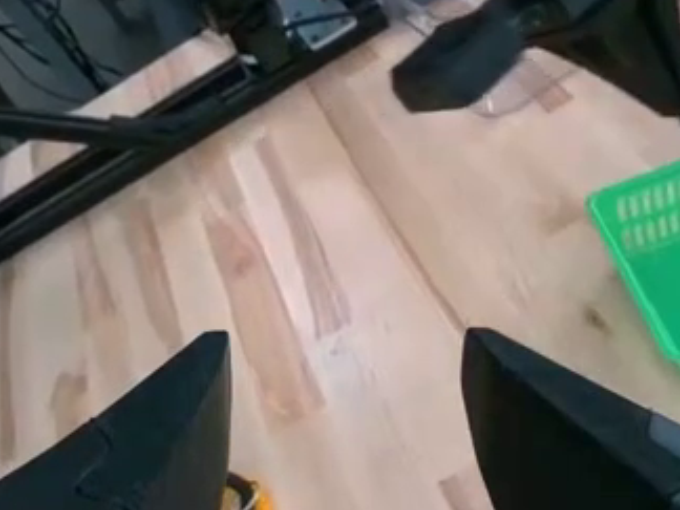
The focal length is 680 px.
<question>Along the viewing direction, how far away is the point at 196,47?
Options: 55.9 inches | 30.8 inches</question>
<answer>30.8 inches</answer>
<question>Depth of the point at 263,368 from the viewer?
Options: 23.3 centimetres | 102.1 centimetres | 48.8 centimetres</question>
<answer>48.8 centimetres</answer>
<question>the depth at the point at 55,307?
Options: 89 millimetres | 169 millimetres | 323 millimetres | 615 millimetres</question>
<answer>615 millimetres</answer>
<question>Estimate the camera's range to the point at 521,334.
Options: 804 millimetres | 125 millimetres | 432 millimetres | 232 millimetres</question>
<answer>432 millimetres</answer>
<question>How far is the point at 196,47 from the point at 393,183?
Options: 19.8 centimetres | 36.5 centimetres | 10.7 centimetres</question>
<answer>36.5 centimetres</answer>
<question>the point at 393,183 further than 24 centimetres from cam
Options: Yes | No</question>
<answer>Yes</answer>
